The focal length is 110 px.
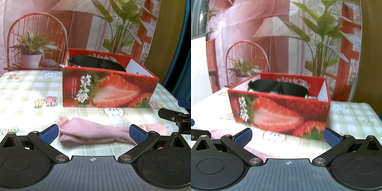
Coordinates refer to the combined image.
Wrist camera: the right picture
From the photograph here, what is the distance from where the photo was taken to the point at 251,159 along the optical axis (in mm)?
55

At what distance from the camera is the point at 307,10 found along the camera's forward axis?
44.8 cm

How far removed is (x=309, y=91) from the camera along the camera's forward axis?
0.47 metres

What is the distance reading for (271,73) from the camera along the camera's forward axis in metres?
0.50

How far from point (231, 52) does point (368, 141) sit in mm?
859

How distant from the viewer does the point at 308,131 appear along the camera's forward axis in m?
0.29

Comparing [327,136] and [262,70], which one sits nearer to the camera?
[327,136]

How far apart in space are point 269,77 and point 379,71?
0.62 m

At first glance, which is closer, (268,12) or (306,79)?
(306,79)

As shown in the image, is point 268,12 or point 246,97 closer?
point 246,97

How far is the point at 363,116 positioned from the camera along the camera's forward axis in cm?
38.8

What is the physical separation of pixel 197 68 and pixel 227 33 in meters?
0.59

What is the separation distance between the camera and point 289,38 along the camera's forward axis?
541mm

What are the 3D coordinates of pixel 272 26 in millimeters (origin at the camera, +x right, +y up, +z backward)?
(-81, 389, -531)

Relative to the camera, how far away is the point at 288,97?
26.5cm

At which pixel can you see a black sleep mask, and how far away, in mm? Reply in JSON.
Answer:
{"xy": [278, 87], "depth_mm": 390}

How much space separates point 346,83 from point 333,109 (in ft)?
0.62

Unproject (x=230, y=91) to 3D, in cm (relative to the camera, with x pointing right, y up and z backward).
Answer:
(-17.6, 1.5, -31.5)
